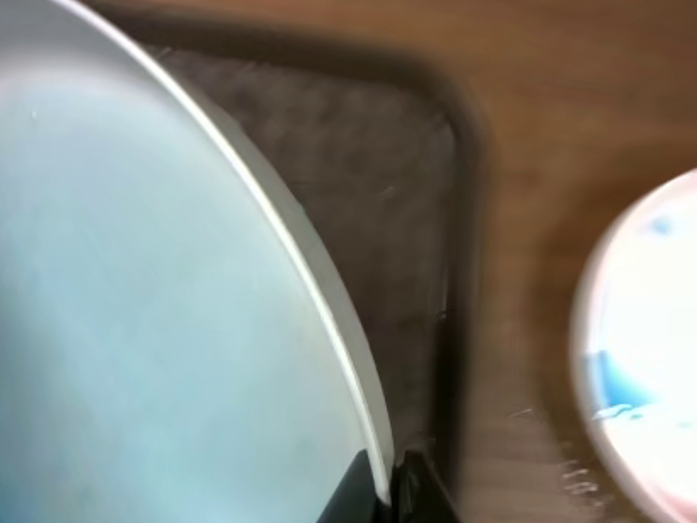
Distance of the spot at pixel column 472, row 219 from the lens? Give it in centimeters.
Depth: 26.8 centimeters.

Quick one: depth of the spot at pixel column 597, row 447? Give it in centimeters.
I'd estimate 24.8 centimeters.

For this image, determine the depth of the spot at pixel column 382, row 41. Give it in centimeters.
28.6 centimeters.

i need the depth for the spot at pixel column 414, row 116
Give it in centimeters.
Roughly 27.7 centimeters from the viewpoint.

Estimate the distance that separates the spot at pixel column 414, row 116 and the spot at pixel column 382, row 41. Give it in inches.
About 1.8 inches.

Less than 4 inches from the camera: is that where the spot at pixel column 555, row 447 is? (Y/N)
N

